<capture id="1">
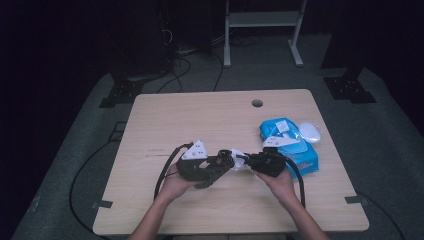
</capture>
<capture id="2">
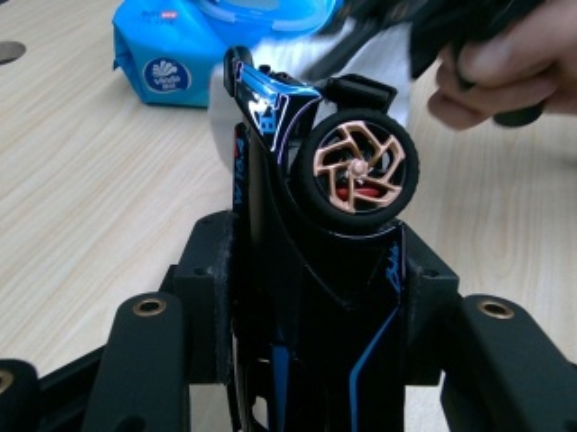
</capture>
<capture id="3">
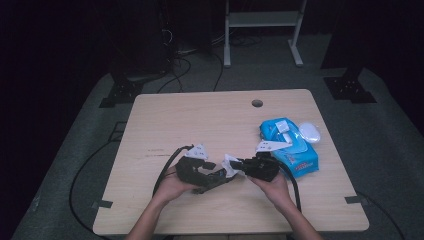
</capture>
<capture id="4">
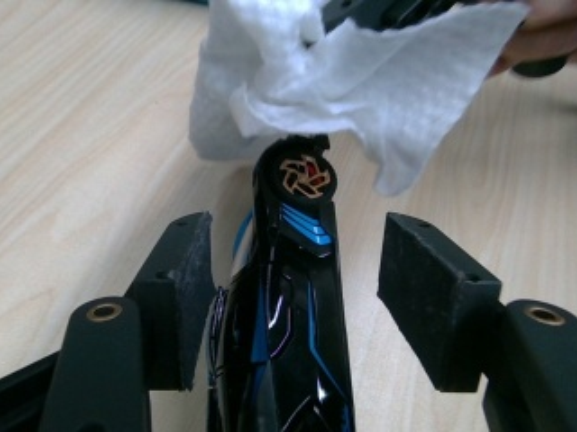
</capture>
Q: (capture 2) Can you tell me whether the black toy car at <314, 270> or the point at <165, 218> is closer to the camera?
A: black toy car at <314, 270>
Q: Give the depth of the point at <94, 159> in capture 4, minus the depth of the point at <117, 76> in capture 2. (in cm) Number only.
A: -14.6
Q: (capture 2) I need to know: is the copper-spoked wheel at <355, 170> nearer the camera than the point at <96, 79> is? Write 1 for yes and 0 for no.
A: 1
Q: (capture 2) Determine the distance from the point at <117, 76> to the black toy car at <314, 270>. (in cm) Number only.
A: 33.0
